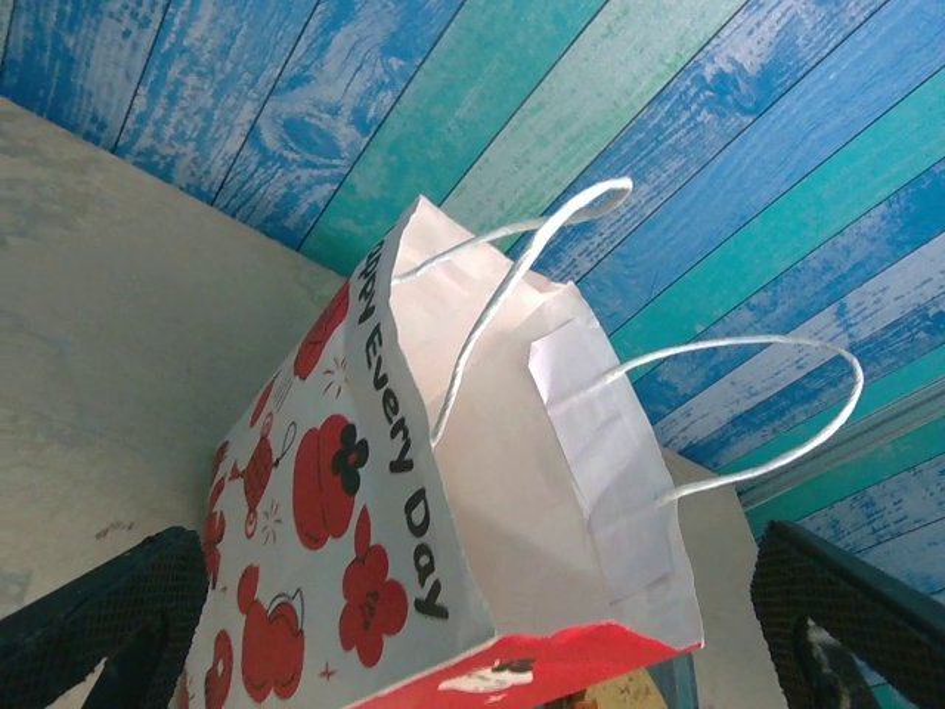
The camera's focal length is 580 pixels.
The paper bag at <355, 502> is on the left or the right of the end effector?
left
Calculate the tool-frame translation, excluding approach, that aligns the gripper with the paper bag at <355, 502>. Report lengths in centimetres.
4.7 to the left and 7.8 down
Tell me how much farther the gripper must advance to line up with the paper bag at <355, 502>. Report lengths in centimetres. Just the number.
10.1
